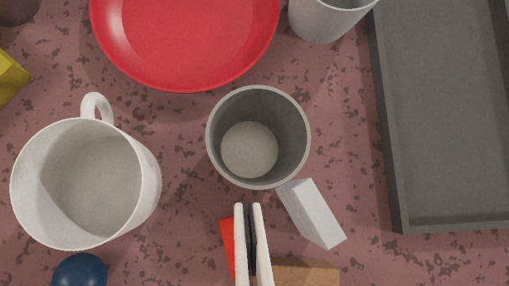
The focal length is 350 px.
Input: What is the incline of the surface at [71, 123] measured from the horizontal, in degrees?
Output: approximately 89 degrees
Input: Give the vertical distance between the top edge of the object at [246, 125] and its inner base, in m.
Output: approximately 0.080 metres
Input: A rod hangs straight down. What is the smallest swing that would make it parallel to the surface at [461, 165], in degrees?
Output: approximately 90 degrees
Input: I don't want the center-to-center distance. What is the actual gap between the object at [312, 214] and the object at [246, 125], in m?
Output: approximately 0.006 metres
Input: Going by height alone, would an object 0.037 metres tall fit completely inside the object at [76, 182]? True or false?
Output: true
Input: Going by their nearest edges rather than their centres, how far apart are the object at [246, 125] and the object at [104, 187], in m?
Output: approximately 0.046 metres
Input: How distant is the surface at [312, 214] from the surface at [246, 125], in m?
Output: approximately 0.116 metres
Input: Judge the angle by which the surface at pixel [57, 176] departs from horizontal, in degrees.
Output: approximately 88 degrees
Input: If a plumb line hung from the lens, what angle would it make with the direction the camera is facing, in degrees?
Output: approximately 9 degrees
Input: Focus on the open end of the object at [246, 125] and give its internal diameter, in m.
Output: approximately 0.070 metres
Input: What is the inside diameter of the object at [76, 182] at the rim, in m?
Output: approximately 0.089 metres
